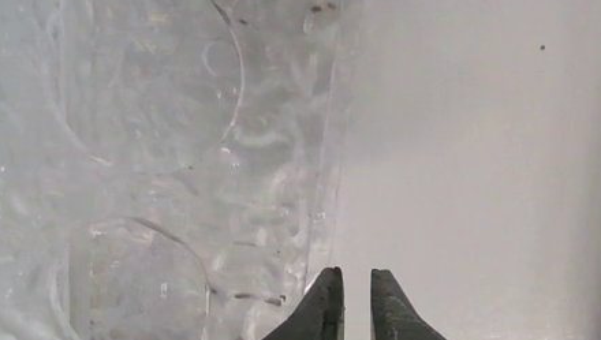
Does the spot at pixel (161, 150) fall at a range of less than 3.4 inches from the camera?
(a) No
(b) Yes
(a)
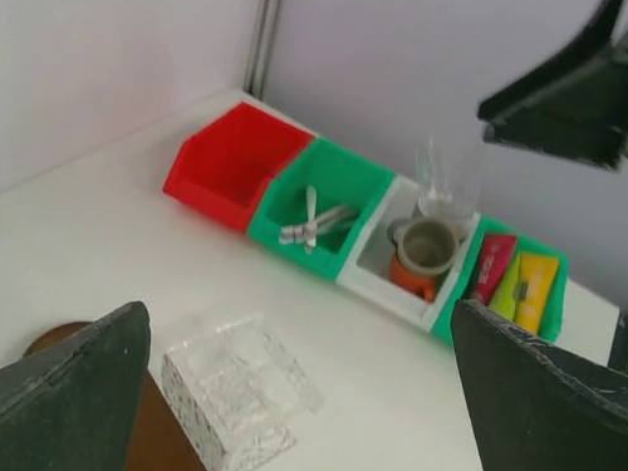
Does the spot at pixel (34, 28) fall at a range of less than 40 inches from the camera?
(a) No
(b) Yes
(b)
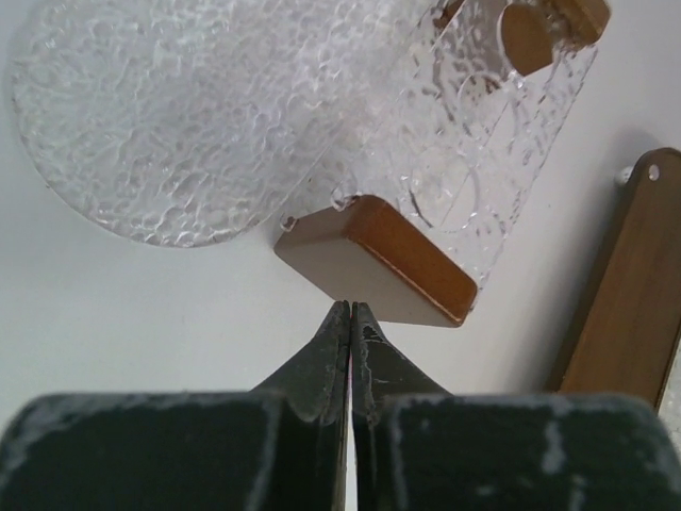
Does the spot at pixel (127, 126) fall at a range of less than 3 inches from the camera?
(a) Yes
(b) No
(b)
